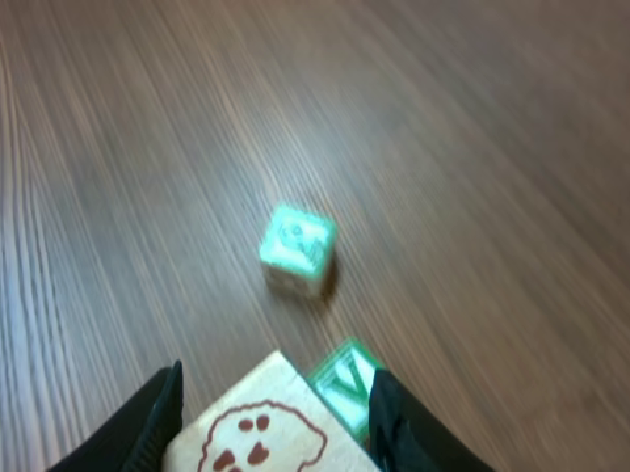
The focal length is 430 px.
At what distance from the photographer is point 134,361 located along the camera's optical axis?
202 mm

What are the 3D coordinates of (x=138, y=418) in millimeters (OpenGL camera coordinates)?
(-29, -30, -67)

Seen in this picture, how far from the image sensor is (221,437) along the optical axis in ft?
0.25

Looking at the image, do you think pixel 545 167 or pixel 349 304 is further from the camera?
pixel 545 167

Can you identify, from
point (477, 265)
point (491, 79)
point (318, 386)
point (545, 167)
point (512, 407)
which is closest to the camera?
point (318, 386)

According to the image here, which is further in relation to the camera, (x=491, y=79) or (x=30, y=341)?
(x=491, y=79)

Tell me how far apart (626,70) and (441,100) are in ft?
0.36

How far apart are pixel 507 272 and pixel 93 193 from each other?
0.750 feet

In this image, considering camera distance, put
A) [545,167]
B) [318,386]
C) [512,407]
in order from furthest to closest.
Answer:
[545,167], [512,407], [318,386]

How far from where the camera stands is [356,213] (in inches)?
9.15

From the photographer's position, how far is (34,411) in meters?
0.19

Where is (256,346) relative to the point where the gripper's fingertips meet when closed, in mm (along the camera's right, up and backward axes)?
(-20, -19, -111)

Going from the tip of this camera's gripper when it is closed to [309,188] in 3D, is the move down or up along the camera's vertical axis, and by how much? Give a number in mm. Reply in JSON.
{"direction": "up", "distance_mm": 61}

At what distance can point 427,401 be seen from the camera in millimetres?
197

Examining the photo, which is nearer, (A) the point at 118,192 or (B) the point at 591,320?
(B) the point at 591,320

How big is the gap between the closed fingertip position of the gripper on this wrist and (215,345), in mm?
119

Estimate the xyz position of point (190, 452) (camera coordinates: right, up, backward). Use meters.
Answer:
(-0.024, -0.041, -0.078)

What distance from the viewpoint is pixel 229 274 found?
0.718ft

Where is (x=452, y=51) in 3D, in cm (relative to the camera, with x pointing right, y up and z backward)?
(8.5, 11.6, -27.4)

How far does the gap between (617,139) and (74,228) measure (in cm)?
30.8

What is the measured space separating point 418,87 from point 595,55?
0.11m

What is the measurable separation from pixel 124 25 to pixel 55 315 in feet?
0.68

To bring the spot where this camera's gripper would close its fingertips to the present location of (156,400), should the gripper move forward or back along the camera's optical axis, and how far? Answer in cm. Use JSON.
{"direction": "back", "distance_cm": 2.0}

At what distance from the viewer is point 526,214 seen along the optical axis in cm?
23.2

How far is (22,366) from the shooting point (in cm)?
20.0

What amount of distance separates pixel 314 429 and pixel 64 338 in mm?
184

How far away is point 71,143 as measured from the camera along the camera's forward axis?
251mm
